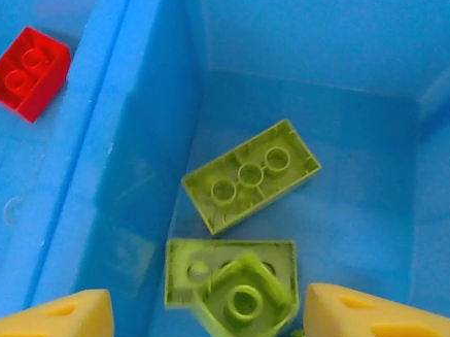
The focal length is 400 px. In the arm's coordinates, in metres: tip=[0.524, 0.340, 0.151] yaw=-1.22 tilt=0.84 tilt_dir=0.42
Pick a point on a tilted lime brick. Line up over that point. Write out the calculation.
Tilted lime brick: at (243, 301)
Spot straight below the gripper: (223, 311)
Error right in the picture ≈ 0.009 m
Error up in the picture ≈ 0.004 m
Picture right, in the arm's axes = (cos(yaw), sin(yaw)) = (cos(-1.22), sin(-1.22)) = (0.344, -0.939)
Picture up, in the arm's axes = (-sin(yaw), cos(yaw)) = (0.939, 0.344)
Move = error right · picture right + error up · picture up = 0.009 · (0.344, -0.939) + 0.004 · (0.939, 0.344) = (0.007, -0.007) m
New position = tip + move = (0.524, 0.340) + (0.007, -0.007) = (0.531, 0.333) m
Distance to move = √(0.007² + (-0.007)²) = 0.010 m
Already lined up (within 0.02 m)? 0.010 < 0.02, so yes
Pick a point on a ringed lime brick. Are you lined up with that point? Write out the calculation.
Ringed lime brick: at (252, 175)
Spot straight below the gripper: (223, 311)
Error right in the picture ≈ 0.018 m
Error up in the picture ≈ 0.066 m
Picture right, in the arm's axes = (cos(yaw), sin(yaw)) = (cos(-1.22), sin(-1.22)) = (0.344, -0.939)
Picture up, in the arm's axes = (-sin(yaw), cos(yaw)) = (0.939, 0.344)
Move = error right · picture right + error up · picture up = 0.018 · (0.344, -0.939) + 0.066 · (0.939, 0.344) = (0.068, 0.006) m
New position = tip + move = (0.524, 0.340) + (0.068, 0.006) = (0.592, 0.346) m
Distance to move = √(0.068² + 0.006²) = 0.068 m
Lined up (within 0.02 m)? 0.068 ≥ 0.02, so no
